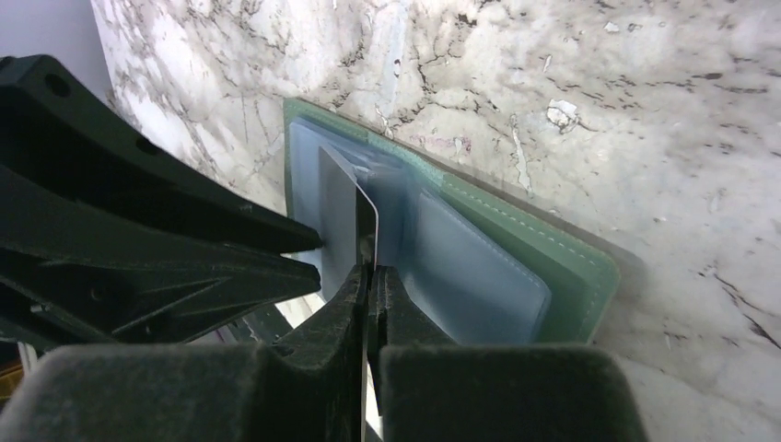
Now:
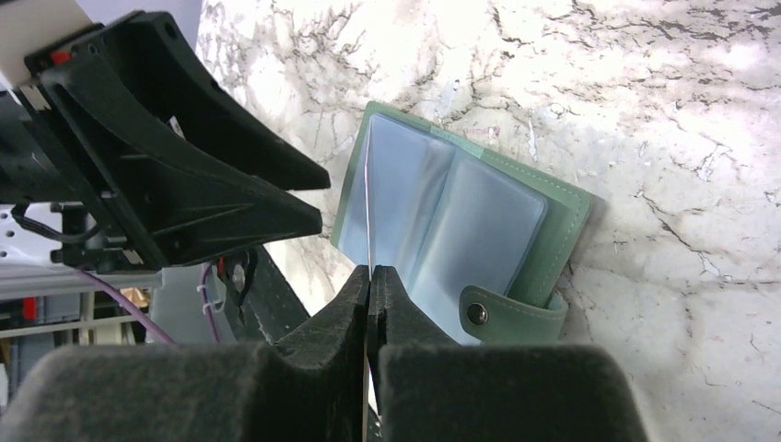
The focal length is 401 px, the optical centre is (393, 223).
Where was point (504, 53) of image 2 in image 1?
[460, 18]
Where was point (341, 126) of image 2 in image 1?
[268, 118]
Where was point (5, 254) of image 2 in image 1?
out of view
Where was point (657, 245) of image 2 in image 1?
[740, 352]
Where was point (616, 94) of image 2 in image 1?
[663, 99]
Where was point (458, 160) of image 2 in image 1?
[417, 193]
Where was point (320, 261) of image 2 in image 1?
hidden
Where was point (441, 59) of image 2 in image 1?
[369, 26]
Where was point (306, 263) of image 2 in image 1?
hidden
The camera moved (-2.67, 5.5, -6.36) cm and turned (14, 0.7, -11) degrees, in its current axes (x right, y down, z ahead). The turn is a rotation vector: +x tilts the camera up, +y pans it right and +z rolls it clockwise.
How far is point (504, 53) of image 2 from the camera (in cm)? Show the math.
Same point in image 1: (460, 18)
Lens distortion: small
With the camera's turn undone = (460, 18) rotated by (-14, -0.7, 11) degrees = (475, 144)
Parallax in y = 144 - 53 = 91 px
Pixels from centre = 144 - 223 = -79 px
Depth = (focal length * move down - pixels from centre * move ahead) / parallax = (401 * 5.5 - (-79) * (-6.36)) / 91 = (2205.5 - 502.44) / 91 = 1703.06 / 91 = 18.7 cm
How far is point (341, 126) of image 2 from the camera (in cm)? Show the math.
Same point in image 1: (268, 118)
Lens distortion: small
With the camera's turn undone = (268, 118) rotated by (-14, -0.7, 11) degrees = (280, 196)
Parallax in y = 196 - 126 = 70 px
Pixels from centre = 196 - 223 = -27 px
Depth = (focal length * move down - pixels from centre * move ahead) / parallax = (401 * 5.5 - (-27) * (-6.36)) / 70 = (2205.5 - 171.72) / 70 = 2033.78 / 70 = 29.1 cm
